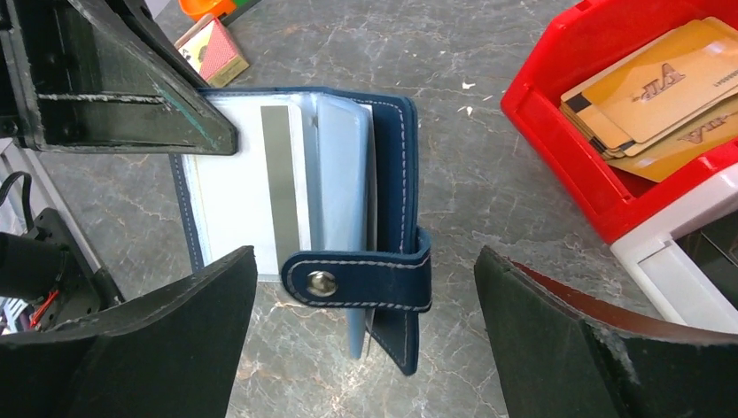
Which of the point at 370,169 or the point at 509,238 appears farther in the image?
the point at 509,238

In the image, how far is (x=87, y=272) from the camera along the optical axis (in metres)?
0.407

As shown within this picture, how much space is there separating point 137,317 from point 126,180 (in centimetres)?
44.5

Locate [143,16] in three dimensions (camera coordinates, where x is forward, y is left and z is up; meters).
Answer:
(0.184, 0.109, 0.093)

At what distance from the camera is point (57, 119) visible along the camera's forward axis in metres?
0.167

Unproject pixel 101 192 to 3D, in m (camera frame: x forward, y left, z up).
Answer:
(0.461, 0.325, 0.020)

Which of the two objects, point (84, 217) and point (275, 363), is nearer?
point (275, 363)

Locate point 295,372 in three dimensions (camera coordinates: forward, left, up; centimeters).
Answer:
(28.7, 5.5, -12.3)

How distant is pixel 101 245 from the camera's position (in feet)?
1.395

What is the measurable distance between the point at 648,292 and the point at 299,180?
0.623 ft

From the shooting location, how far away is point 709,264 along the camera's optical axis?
206mm

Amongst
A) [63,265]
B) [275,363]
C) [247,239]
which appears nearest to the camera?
[247,239]

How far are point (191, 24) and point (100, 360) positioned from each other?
0.568 meters

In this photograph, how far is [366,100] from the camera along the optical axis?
14.4cm

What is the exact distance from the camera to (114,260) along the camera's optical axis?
0.408m

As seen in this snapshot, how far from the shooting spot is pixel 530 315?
99mm

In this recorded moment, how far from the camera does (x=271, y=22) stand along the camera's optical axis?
1.493 feet

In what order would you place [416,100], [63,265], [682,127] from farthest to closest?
[63,265] > [416,100] > [682,127]

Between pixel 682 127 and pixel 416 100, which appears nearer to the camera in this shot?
pixel 682 127

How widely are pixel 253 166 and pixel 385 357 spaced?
16.5 cm

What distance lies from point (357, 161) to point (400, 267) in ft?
0.147

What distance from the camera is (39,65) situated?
0.158 meters

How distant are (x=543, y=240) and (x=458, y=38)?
0.650 feet
